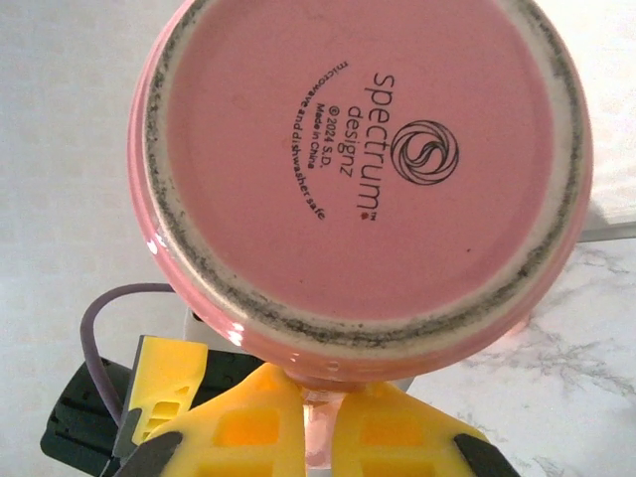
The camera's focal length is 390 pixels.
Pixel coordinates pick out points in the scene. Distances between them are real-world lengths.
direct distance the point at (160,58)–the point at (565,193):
7 cm.
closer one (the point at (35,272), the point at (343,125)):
The point at (343,125).
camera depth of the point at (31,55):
59 cm.
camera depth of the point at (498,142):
6 cm.
